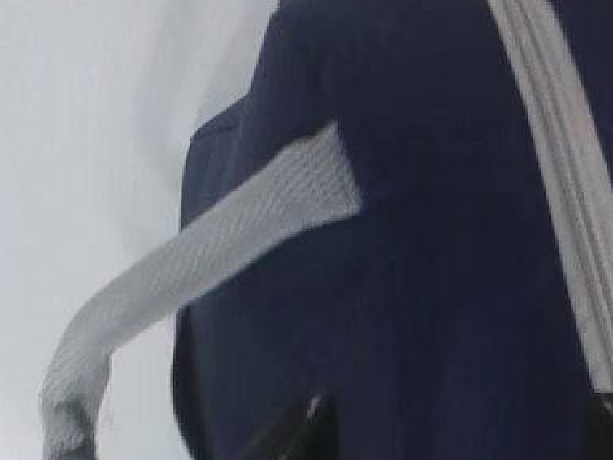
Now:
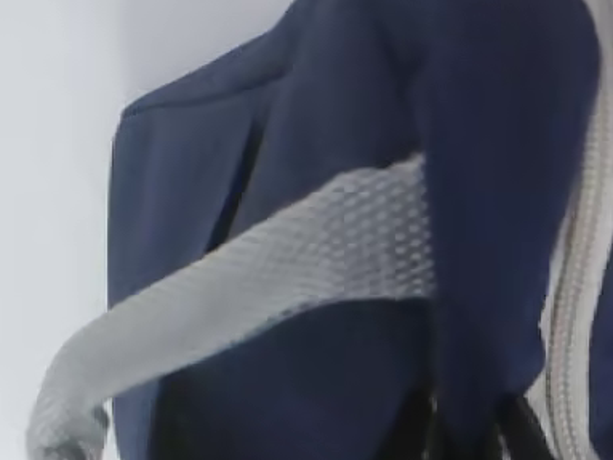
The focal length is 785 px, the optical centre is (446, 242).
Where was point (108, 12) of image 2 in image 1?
[142, 7]
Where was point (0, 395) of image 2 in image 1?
[18, 344]
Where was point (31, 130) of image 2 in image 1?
[66, 108]
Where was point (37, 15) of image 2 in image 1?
[80, 6]
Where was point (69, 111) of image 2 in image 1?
[101, 93]
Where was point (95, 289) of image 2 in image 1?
[111, 254]
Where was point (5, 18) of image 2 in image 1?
[51, 7]
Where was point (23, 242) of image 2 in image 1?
[50, 208]
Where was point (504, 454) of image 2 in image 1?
on the gripper
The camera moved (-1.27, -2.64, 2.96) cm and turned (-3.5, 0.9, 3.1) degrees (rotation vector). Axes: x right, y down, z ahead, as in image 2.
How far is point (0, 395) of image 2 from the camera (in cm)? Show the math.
In image 1: (18, 344)
Lens distortion: small
Corrected for the turn = (18, 344) rotated by (3.5, -0.9, -3.1) degrees = (10, 320)
Disparity in y = 320 - 395 = -75 px
Pixels from centre = 320 - 242 = 78 px
Depth = (focal length · move down - pixels from centre · move ahead) / disparity = (785 · (-2.64) - 78 · 2.96) / (-75) = (-2072.4 - 230.88) / (-75) = -2303.28 / (-75) = 30.7 cm
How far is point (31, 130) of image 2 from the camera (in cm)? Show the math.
In image 1: (66, 108)
Lens distortion: small
Corrected for the turn = (66, 108) rotated by (3.5, -0.9, -3.1) degrees = (38, 78)
Disparity in y = 78 - 130 = -52 px
Pixels from centre = 78 - 242 = -164 px
Depth = (focal length · move down - pixels from centre · move ahead) / disparity = (785 · (-2.64) - (-164) · 2.96) / (-52) = (-2072.4 - (-485.44)) / (-52) = -1586.96 / (-52) = 30.5 cm
